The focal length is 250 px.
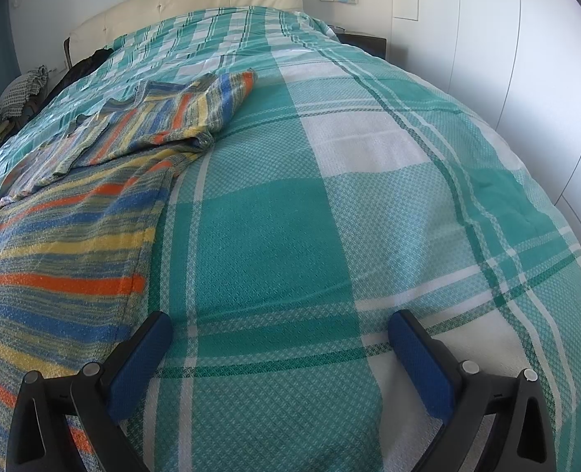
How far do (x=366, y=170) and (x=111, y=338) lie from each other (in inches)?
6.23

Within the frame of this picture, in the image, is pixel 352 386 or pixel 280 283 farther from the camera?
pixel 280 283

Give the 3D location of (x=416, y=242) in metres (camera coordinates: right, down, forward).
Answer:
(0.059, 0.003, 0.109)

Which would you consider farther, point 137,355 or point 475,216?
point 475,216

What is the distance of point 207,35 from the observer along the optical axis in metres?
0.83

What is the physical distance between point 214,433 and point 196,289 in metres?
0.06

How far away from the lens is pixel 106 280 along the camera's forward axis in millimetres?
102

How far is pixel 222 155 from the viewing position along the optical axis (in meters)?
0.16

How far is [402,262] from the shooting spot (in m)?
0.10

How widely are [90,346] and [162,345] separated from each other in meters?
0.04

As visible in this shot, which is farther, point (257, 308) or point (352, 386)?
point (257, 308)

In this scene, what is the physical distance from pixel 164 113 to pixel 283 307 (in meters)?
0.24

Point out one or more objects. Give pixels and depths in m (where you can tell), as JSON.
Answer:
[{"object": "striped garment", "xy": [81, 221], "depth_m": 0.129}, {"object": "white wardrobe wall", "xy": [523, 60]}]

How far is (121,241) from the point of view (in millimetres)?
117

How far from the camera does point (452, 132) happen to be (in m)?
0.17

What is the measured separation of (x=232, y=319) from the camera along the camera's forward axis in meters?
0.09

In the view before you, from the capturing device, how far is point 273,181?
0.14 m

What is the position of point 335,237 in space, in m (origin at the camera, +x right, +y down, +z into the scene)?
(0.020, 0.001, 0.114)
